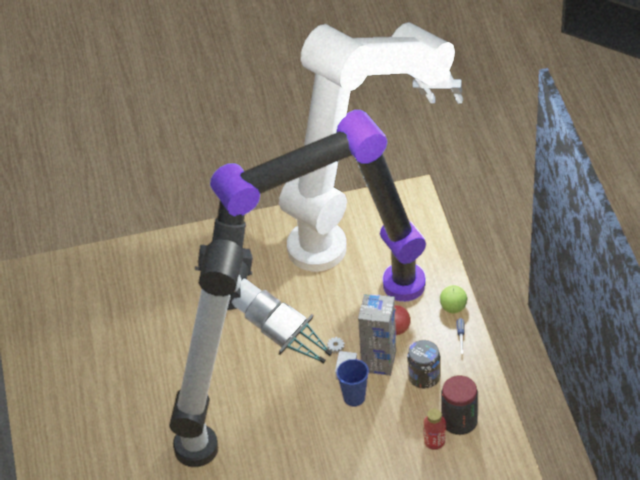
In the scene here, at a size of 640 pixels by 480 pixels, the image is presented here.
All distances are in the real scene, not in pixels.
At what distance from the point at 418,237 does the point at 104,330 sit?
77.5 cm

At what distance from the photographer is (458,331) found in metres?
4.05

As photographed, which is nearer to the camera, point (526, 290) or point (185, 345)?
point (185, 345)

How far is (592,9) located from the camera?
18.690ft

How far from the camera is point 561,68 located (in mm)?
5534

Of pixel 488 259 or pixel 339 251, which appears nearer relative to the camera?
pixel 339 251

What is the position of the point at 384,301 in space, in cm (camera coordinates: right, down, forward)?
(14.3, 13.6, 388.8)

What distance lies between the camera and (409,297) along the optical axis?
13.528 feet

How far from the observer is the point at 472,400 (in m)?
3.79

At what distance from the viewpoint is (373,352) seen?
3941 millimetres

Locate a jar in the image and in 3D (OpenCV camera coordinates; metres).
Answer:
(424, 364), at (0.232, 0.276, 3.896)

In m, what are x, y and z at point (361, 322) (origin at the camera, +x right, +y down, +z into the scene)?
(0.091, 0.182, 3.869)

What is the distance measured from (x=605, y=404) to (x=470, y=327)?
1.438 ft

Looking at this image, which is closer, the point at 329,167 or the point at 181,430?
the point at 181,430

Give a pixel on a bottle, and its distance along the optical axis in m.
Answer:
(434, 430), 3.800 m

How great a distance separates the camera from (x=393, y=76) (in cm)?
555.3

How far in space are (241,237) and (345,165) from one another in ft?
5.12

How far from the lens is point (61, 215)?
5232mm

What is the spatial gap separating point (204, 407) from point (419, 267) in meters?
0.69
